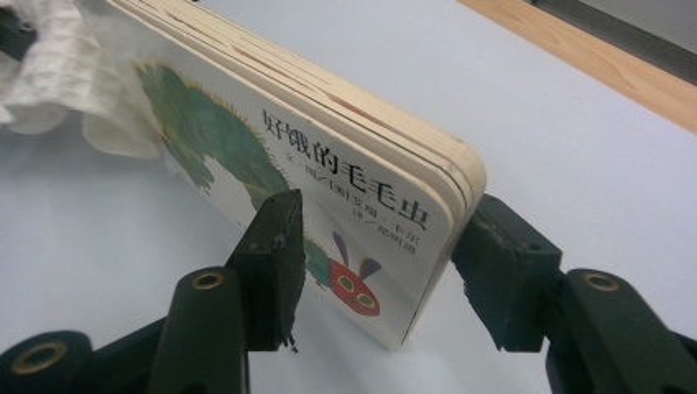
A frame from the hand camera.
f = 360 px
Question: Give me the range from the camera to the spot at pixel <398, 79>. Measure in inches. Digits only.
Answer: 11.7

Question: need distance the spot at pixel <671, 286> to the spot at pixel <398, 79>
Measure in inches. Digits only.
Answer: 8.8

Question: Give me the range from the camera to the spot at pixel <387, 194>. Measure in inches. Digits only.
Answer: 2.9

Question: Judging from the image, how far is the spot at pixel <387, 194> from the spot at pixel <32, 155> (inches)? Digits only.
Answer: 11.5

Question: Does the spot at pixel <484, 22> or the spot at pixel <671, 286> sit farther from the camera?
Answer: spot at pixel <484, 22>

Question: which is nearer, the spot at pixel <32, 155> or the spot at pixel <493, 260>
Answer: spot at pixel <493, 260>

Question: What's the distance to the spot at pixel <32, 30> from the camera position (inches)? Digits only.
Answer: 7.7

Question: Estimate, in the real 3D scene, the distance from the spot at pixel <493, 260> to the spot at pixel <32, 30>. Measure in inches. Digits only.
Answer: 10.1

